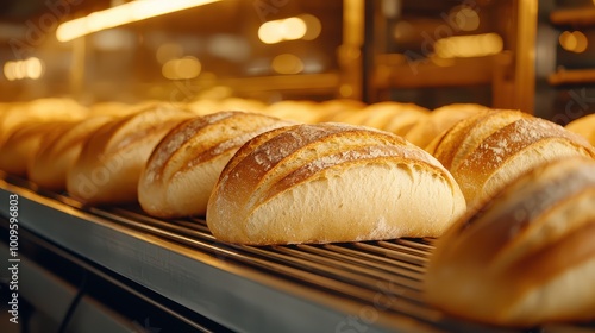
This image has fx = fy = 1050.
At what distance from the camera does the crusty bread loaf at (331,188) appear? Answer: ~94.5 centimeters
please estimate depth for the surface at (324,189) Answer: ~94.4 centimeters
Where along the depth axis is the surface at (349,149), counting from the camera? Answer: ~95.9 centimeters
